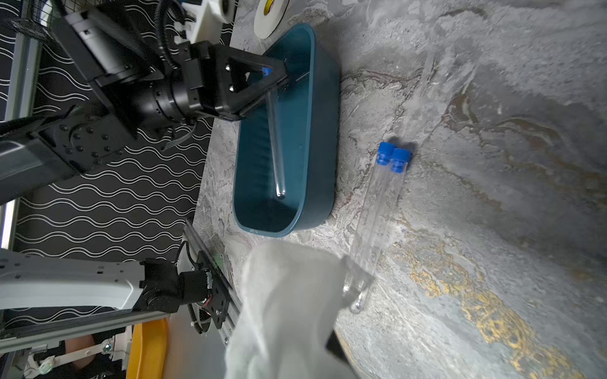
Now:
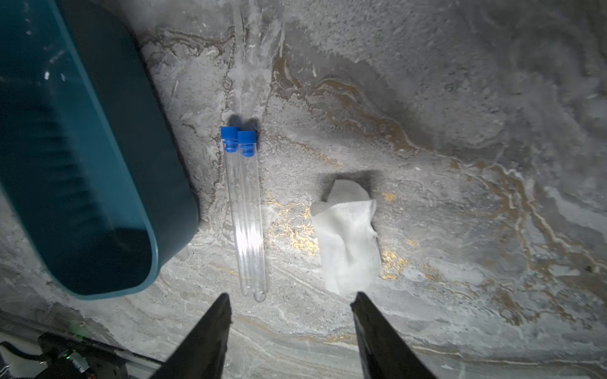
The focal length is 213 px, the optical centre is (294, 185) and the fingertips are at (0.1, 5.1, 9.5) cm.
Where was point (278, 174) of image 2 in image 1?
[419, 198]
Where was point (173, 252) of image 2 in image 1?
[299, 229]
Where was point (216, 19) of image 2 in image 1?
[409, 62]
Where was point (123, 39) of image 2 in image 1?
[335, 74]
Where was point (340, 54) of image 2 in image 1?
[543, 95]
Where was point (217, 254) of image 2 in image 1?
[331, 249]
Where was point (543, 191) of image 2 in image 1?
out of view
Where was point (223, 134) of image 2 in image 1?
[380, 149]
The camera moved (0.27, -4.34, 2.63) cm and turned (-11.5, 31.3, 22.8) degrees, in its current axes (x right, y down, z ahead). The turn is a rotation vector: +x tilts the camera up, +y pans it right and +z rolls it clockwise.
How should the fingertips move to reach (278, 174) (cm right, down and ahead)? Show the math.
In image 1: (419, 198)
Lens distortion: small
Without the rotation = (419, 198) rotated by (11.5, -31.3, -22.8) degrees = (282, 134)
Parallax in y = 134 - 174 = -40 px
Pixels from centre = 134 - 185 = -51 px
Depth = (focal length · move down - pixels from centre · move ahead) / parallax = (213 · (-4.34) - (-51) · 2.63) / (-40) = (-924.42 - (-134.13)) / (-40) = -790.29 / (-40) = 19.8 cm
Right of the camera = (x - centre x) · depth / focal length = (278 - 294) · 19.8 / 213 = -1.5 cm
Down from the camera = (y - centre y) · depth / focal length = (174 - 185) · 19.8 / 213 = -1.0 cm
From the fingertips = (right, down, depth) - fingertips = (-1.5, -1.0, 19.8) - (0.1, 5.1, 9.5) = (-1.6, -6.1, 10.3) cm
Would the fingertips close on that exact spot? no
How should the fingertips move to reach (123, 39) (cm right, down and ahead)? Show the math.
In image 1: (335, 74)
Lens distortion: small
Without the rotation = (335, 74) rotated by (11.5, -31.3, -22.8) degrees = (142, 12)
Parallax in y = 12 - 39 = -27 px
Pixels from centre = 12 - 185 = -173 px
Depth = (focal length · move down - pixels from centre · move ahead) / parallax = (213 · (-4.34) - (-173) · 2.63) / (-27) = (-924.42 - (-454.99)) / (-27) = -469.43 / (-27) = 17.4 cm
Right of the camera ≈ -14.0 cm
Down from the camera ≈ -11.2 cm
From the fingertips = (right, down, depth) - fingertips = (-14.0, -11.2, 17.4) - (0.1, 5.1, 9.5) = (-14.1, -16.3, 7.9) cm
Would the fingertips close on that exact spot? no
